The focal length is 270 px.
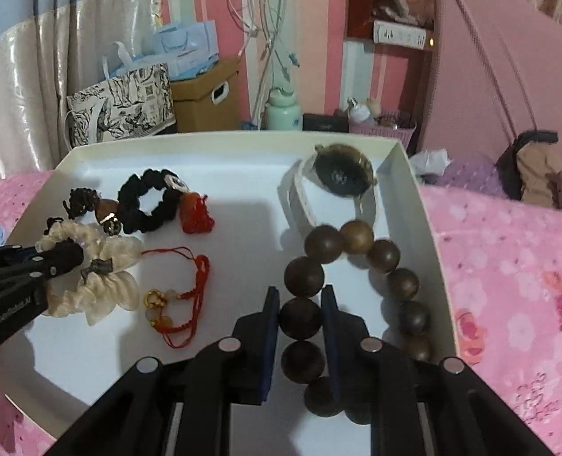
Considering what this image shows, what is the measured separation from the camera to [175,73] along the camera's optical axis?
21.06 inches

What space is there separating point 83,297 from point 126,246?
4.7cm

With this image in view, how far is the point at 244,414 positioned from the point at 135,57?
96.5 centimetres

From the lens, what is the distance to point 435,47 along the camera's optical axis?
481 mm

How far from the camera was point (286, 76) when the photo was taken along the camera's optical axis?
0.722m

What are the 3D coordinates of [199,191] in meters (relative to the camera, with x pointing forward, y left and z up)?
(0.212, 0.066, 0.029)

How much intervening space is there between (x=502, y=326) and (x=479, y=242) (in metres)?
0.066

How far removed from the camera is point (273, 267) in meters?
0.167

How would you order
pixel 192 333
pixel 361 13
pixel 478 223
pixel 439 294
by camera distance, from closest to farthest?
pixel 439 294 < pixel 192 333 < pixel 478 223 < pixel 361 13

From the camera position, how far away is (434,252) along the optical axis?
5.08 inches

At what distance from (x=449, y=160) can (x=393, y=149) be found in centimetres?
56.1

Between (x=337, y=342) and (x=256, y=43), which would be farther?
(x=256, y=43)

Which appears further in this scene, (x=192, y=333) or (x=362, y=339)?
(x=192, y=333)

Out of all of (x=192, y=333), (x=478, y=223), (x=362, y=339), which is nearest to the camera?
(x=362, y=339)

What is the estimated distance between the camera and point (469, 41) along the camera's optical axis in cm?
42.9

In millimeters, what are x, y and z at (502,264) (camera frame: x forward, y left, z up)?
(145, -155, -27)

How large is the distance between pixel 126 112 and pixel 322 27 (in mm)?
549

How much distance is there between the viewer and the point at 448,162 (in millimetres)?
567

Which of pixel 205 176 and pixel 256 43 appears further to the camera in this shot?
pixel 256 43

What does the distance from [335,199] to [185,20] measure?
81.5cm

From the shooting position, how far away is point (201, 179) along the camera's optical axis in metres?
0.220

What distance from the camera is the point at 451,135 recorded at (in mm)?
599

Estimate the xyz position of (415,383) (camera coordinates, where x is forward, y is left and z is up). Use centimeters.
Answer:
(6.1, -3.7, -4.4)
